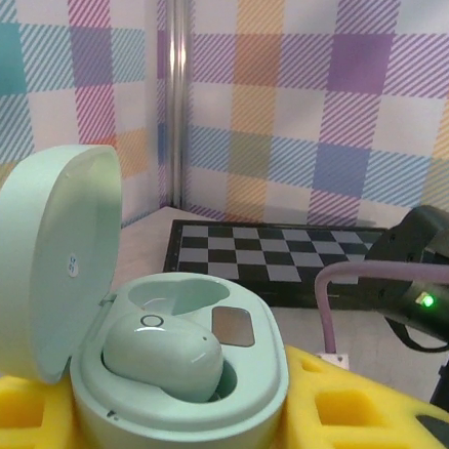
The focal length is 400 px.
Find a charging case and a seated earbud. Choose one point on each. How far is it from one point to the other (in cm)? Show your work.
Charging case: at (47, 308), depth ≈ 6.6 cm
Seated earbud: at (166, 352), depth ≈ 6.5 cm
Gap across the image ≈ 2.1 cm
Depth gap = 6.6 − 6.5 = 0.1 cm
Straight-line distance = √(gap across the image² + depth gap²) = √(2.1² + 0.1²) = 2.1 cm
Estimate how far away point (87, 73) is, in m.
0.640
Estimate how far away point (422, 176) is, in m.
0.638
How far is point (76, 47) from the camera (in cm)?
61.0
